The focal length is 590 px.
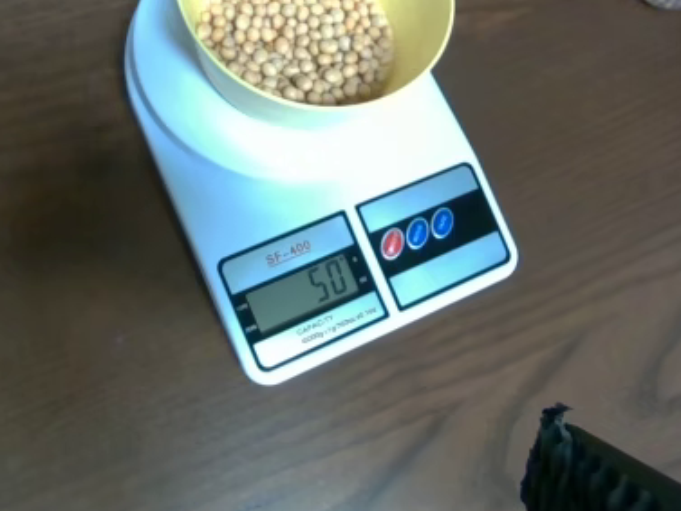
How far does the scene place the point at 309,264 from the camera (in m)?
0.276

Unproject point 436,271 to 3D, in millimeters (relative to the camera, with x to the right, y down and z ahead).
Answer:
(45, 8, 295)

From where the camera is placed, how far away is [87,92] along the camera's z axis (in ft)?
0.944

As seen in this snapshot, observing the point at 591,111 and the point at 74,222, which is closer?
the point at 74,222

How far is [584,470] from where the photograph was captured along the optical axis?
0.297 ft

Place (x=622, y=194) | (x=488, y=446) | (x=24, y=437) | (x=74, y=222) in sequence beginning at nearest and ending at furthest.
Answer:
(x=24, y=437) → (x=74, y=222) → (x=488, y=446) → (x=622, y=194)

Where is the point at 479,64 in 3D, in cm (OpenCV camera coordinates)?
(7.9, -11.1, 35.4)

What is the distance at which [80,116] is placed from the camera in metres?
0.284

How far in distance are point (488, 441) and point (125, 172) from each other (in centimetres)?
22.3

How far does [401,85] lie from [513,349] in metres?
0.146

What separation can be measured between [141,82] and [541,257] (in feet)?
0.737

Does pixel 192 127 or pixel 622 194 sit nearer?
pixel 192 127

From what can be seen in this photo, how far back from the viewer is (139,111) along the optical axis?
0.270 metres

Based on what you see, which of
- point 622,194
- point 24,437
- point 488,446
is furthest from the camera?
point 622,194

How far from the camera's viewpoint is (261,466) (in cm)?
26.6

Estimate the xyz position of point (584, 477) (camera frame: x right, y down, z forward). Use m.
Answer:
(0.035, 0.032, 0.090)

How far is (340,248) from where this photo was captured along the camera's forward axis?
28.1cm

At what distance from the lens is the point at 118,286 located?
0.880 feet

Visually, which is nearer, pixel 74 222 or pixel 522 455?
pixel 74 222

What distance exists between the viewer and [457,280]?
29.8 cm

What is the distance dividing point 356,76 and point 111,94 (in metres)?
0.127

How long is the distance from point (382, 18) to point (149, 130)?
0.126 metres

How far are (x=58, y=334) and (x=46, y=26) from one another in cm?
16.5
